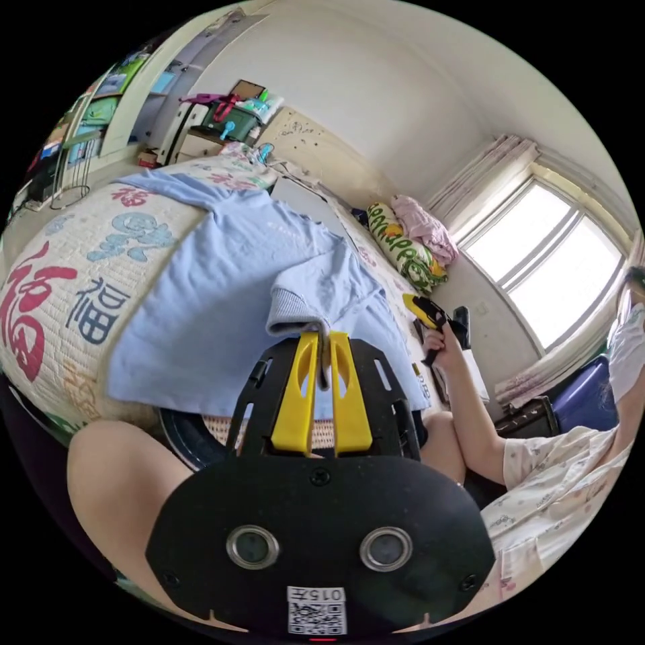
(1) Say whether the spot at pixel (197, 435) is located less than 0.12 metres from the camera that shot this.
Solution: no
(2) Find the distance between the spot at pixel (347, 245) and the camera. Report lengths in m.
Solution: 1.128 metres
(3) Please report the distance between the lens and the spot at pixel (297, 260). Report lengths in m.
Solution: 0.736 metres
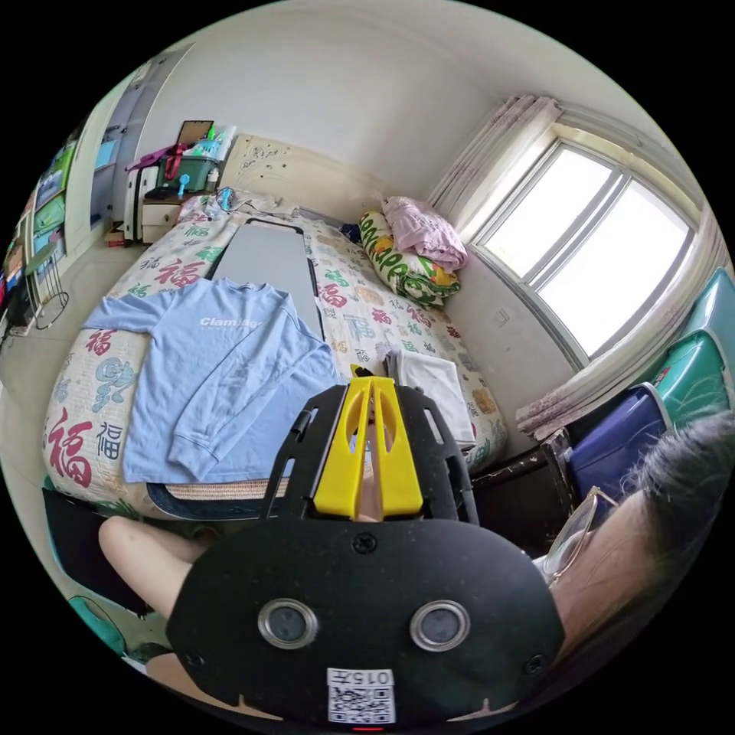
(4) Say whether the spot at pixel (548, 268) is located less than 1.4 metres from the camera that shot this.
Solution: no
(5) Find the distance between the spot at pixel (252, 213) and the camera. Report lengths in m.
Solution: 2.117 metres
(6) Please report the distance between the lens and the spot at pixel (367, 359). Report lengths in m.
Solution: 1.468 metres
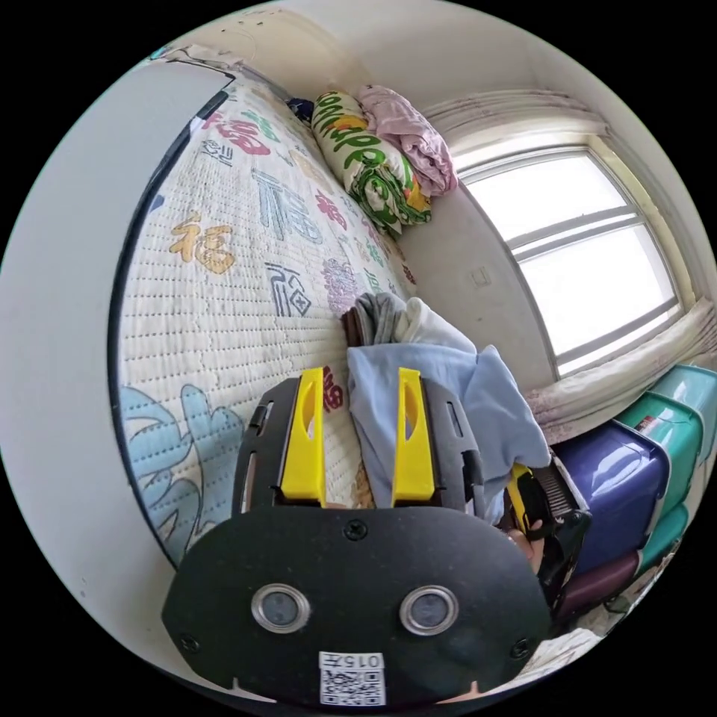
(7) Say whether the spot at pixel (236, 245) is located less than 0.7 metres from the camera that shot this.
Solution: yes
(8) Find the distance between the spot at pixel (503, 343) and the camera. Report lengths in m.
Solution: 1.496 metres
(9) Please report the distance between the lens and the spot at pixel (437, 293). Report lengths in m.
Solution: 1.774 metres
